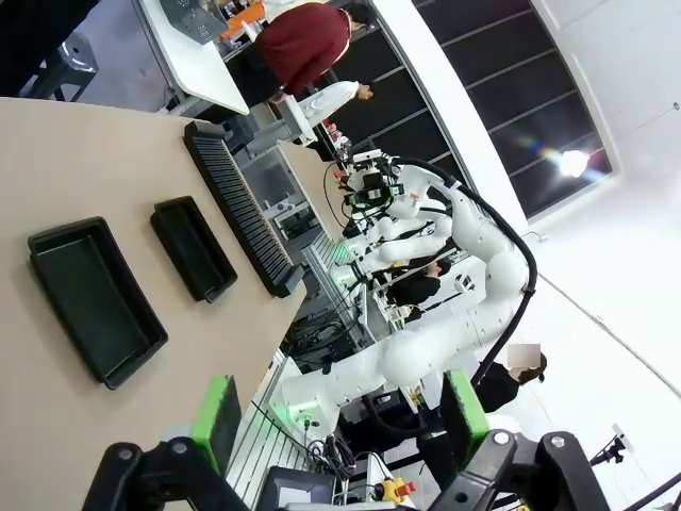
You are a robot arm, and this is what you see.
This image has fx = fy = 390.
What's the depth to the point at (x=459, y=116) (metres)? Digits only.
4.47
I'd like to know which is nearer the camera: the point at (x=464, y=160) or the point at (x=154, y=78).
point at (x=154, y=78)
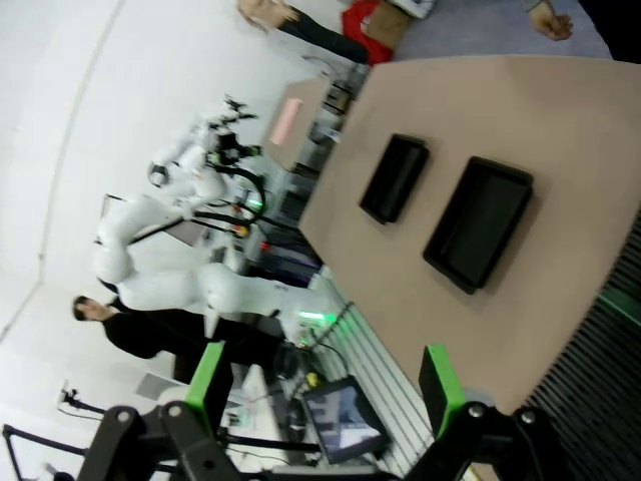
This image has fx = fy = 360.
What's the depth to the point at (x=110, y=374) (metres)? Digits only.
2.41
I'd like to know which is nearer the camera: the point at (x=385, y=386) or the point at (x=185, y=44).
point at (x=385, y=386)
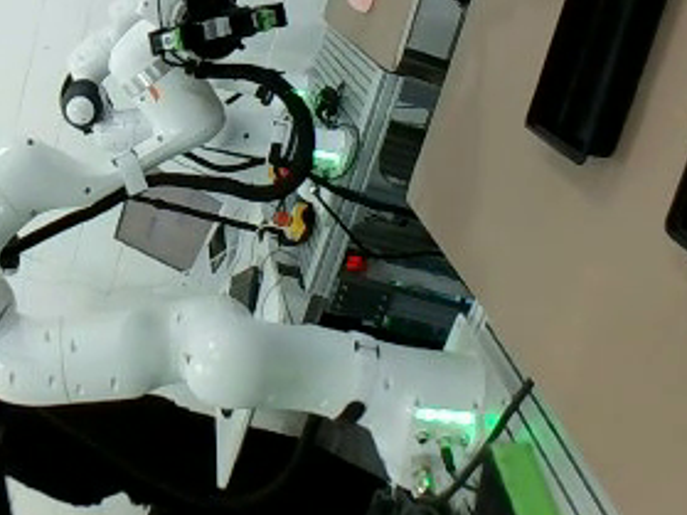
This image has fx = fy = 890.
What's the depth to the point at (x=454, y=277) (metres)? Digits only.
2.66
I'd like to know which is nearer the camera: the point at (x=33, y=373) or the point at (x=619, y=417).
point at (x=619, y=417)
